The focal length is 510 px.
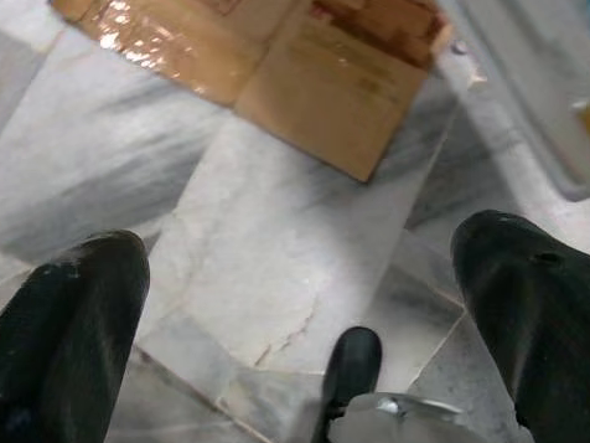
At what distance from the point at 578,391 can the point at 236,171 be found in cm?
67.6

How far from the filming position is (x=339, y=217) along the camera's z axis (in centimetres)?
71.1

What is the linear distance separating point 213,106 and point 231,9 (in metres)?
0.157

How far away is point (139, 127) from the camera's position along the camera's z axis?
29.14 inches

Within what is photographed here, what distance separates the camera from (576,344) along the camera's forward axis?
0.068 meters

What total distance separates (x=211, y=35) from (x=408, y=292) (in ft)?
1.551

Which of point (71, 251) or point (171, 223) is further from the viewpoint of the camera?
point (171, 223)

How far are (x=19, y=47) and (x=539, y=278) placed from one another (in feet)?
2.894

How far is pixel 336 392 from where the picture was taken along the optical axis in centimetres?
64.9

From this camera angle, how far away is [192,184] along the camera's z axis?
2.375ft

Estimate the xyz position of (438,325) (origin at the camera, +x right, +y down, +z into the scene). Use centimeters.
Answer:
(18.8, 13.8, 68.4)

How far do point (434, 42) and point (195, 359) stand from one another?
0.542 meters

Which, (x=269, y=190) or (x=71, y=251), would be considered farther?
(x=269, y=190)

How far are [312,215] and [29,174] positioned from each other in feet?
1.390

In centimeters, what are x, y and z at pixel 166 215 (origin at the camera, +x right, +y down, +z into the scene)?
(-18.4, -0.9, 71.7)

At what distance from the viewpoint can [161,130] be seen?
2.422ft

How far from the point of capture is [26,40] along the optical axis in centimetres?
77.2

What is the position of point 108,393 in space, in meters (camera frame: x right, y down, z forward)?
(-0.030, 0.028, 0.081)

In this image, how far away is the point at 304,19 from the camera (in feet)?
2.495

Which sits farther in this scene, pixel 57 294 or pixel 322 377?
pixel 322 377

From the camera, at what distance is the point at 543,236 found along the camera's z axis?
83 mm
